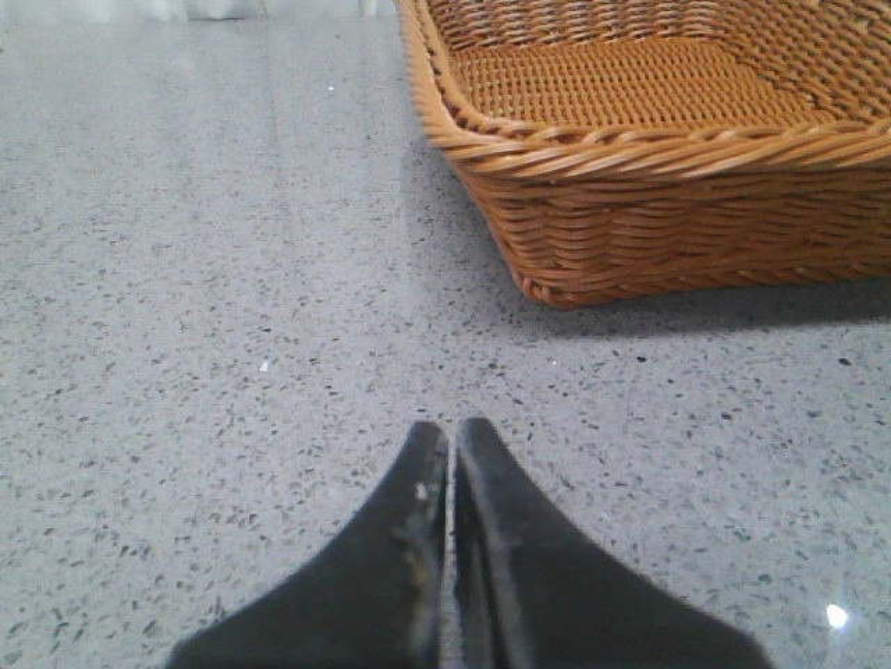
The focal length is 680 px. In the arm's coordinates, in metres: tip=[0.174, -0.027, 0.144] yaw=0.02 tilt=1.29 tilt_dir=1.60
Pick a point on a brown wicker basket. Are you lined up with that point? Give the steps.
Brown wicker basket: at (668, 208)
Going straight down, the gripper lands at: (439, 626)
Offset right in the picture ≈ 0.060 m
Offset up in the picture ≈ 0.093 m
Picture right, in the arm's axes = (cos(yaw), sin(yaw)) = (cos(0.02), sin(0.02)) = (1.000, 0.020)
Picture up, in the arm's axes = (-sin(yaw), cos(yaw)) = (-0.020, 1.000)
Move = offset right * picture right + offset up * picture up = 0.060 * (1.000, 0.020) + 0.093 * (-0.020, 1.000) = (0.058, 0.094) m
Target = tip + move = (0.174, -0.027) + (0.058, 0.094) = (0.232, 0.067) m
Distance to move = sqrt(0.058^2 + 0.094^2) = 0.110 m
Lined up (within 0.02 m)? 0.110 >= 0.02, so no
